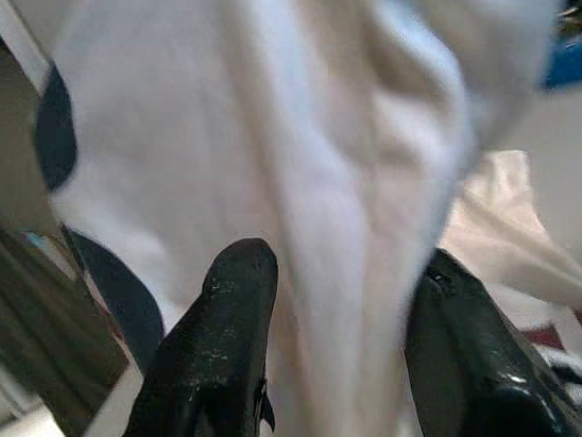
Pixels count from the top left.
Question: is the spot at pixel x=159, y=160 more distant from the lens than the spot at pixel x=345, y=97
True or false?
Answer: True

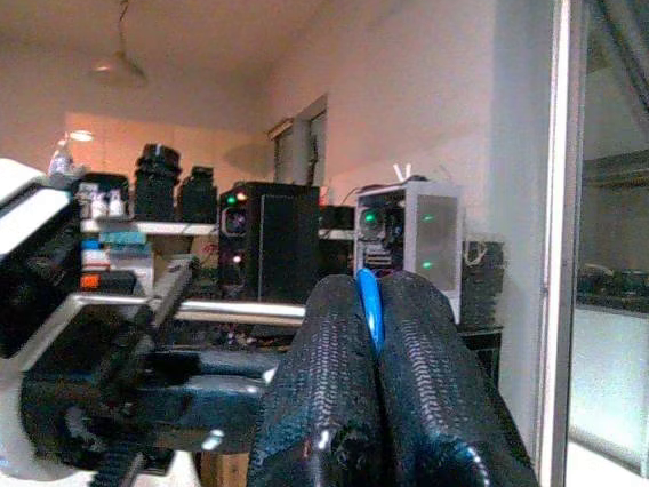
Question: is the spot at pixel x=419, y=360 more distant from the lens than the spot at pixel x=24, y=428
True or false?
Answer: False

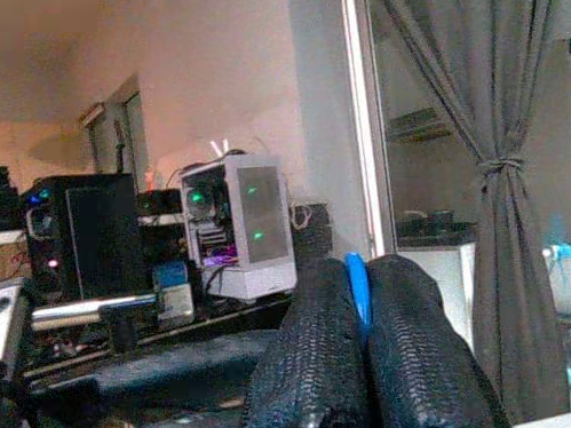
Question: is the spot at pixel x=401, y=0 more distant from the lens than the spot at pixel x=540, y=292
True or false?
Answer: True

